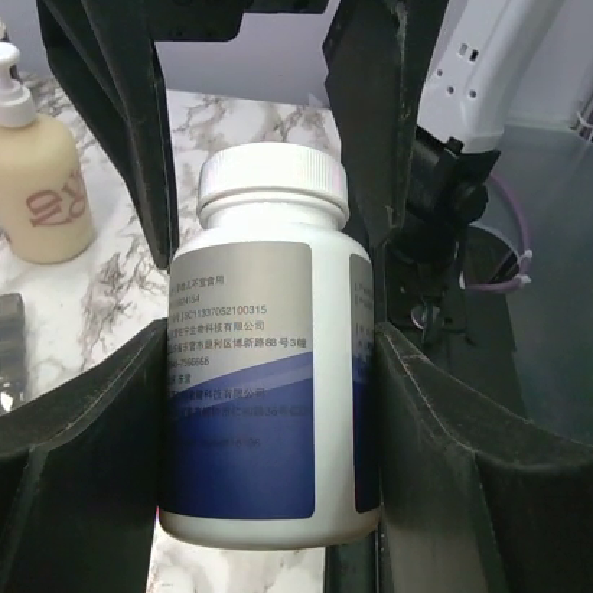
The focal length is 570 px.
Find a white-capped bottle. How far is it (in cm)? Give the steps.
Pixel: (270, 468)
Endpoints: (269, 143), (269, 548)
Size in pixels = 548 - 143 = 405 px
Real size ≈ 8.3 cm
Depth = focal length · real size / size in pixels = 570 · 8.3 / 405 = 11.7 cm
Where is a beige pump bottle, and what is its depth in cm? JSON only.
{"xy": [26, 155], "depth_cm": 43.5}
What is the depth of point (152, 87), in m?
0.128
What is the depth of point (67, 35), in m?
0.149
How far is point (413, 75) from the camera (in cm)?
15.0
